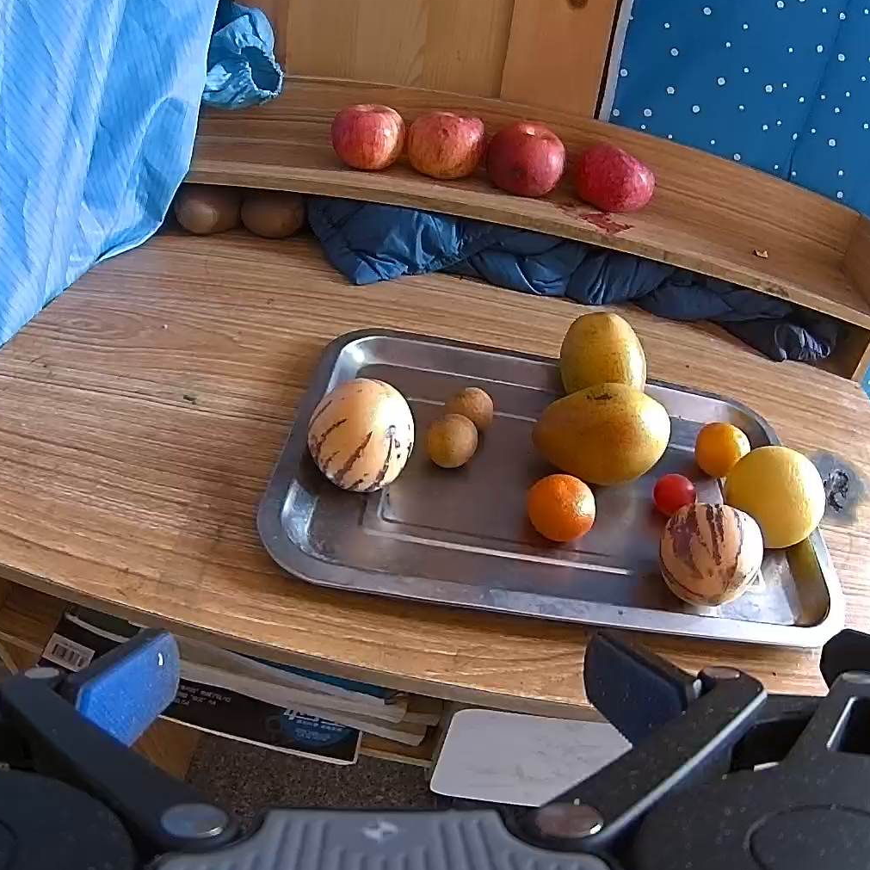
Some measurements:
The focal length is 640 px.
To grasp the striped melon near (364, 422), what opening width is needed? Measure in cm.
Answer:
5.1 centimetres
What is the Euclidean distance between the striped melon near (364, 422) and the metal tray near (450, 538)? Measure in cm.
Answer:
7.0 centimetres
